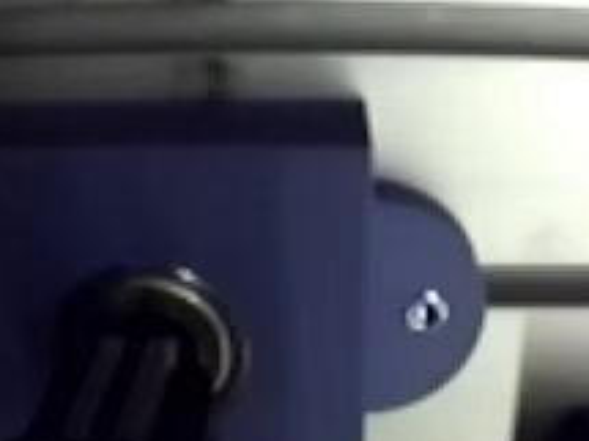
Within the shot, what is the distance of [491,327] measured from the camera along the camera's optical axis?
0.20 metres

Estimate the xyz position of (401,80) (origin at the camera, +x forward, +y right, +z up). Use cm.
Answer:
(18.4, 1.9, 2.5)

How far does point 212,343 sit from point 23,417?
0.04m

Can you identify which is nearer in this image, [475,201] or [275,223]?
[275,223]

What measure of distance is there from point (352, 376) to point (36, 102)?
7.3cm

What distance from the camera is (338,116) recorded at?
0.577ft

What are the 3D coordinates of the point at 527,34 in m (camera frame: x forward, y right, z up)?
(0.184, 0.042, 0.034)

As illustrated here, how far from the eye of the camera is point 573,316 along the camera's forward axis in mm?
202

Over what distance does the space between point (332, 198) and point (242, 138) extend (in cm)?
1.7

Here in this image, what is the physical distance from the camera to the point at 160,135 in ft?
0.55

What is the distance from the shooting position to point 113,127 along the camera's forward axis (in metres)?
0.17

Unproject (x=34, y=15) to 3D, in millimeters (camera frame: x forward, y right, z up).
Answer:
(184, -47, 37)

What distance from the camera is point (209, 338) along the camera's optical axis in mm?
172

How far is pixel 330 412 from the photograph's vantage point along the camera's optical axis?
180mm

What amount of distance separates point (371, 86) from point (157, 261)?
0.160ft

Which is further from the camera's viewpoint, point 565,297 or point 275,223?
point 565,297

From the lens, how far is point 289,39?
185 mm

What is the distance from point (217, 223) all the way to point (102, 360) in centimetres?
2.9

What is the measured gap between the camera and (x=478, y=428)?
0.697ft

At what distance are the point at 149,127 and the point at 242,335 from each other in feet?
0.12
